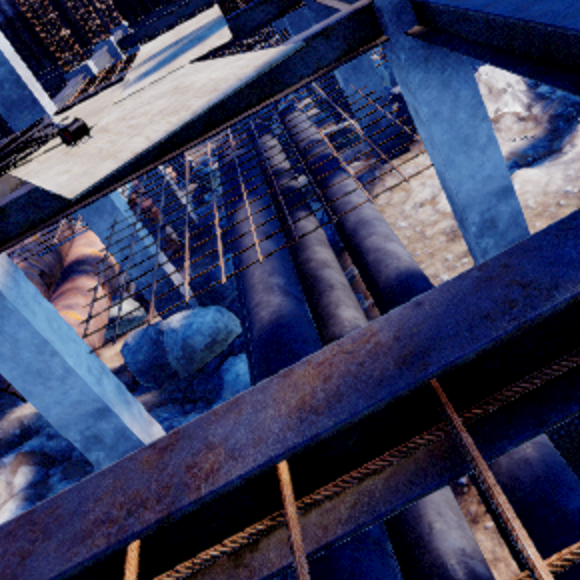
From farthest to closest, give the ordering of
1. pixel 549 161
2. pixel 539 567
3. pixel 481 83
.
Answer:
pixel 481 83
pixel 549 161
pixel 539 567

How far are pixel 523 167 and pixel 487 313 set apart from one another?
892cm

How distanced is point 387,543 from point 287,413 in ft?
8.79

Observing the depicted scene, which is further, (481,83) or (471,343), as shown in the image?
(481,83)

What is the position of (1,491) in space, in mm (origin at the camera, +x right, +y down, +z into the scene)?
(-4191, 2981, 10048)

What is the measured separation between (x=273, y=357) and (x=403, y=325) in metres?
4.09

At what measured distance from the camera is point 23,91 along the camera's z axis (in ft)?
34.2

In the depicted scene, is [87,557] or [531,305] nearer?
[531,305]

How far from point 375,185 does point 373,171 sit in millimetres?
295

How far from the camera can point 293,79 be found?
244 inches

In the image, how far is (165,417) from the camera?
34.3 ft

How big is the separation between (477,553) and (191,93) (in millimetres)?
4702

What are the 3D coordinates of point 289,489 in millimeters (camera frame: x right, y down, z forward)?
(8, 507, 1639)

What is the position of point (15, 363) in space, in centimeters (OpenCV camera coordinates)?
(-273, 74, 686)

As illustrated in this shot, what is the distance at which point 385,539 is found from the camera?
3995 mm

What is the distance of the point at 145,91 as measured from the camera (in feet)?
25.6

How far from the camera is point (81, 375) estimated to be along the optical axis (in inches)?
277

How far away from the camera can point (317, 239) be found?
906 centimetres

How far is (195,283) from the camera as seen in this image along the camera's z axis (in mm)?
14274

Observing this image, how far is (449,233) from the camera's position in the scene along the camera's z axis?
8.85m

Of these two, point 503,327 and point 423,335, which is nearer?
point 503,327

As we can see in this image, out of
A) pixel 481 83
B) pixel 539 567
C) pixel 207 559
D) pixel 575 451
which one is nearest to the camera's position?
pixel 539 567

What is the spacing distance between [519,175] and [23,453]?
8484 mm
